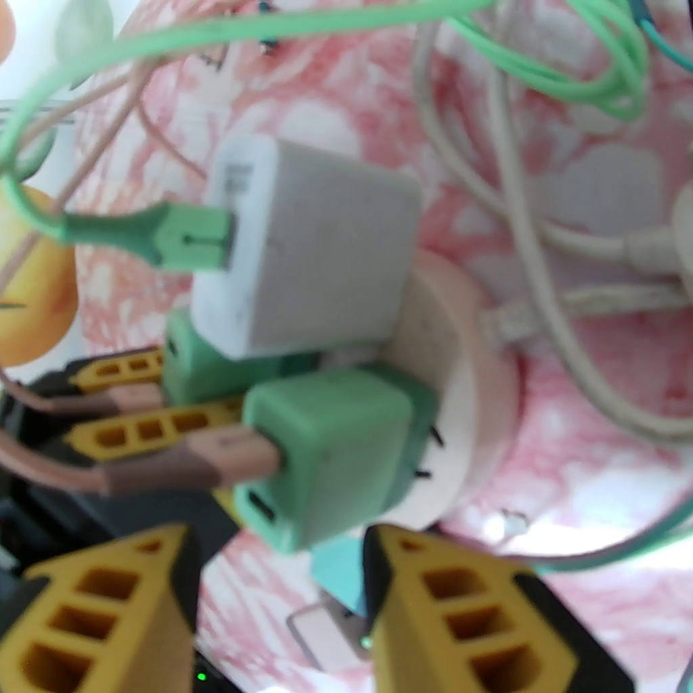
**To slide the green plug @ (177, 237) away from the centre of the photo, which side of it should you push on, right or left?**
right

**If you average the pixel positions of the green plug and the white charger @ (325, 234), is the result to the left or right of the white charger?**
left

